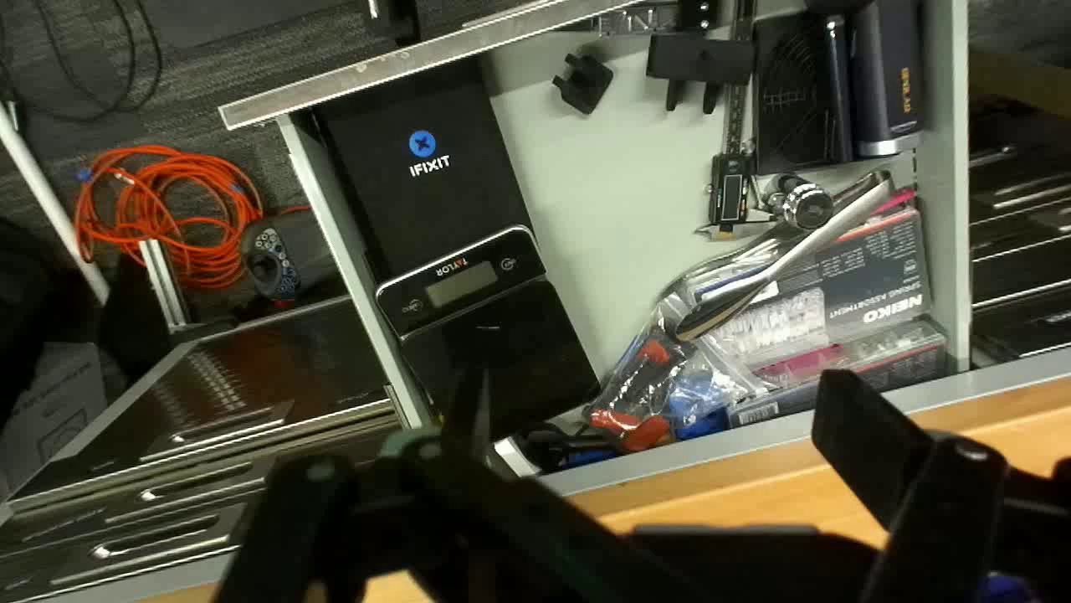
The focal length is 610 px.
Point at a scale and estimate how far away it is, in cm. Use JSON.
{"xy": [474, 311], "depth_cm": 54.1}
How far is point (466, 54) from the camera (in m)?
0.436
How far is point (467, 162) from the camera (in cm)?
50.7
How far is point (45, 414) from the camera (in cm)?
130.2
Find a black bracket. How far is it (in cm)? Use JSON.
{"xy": [589, 80], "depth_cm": 49.7}
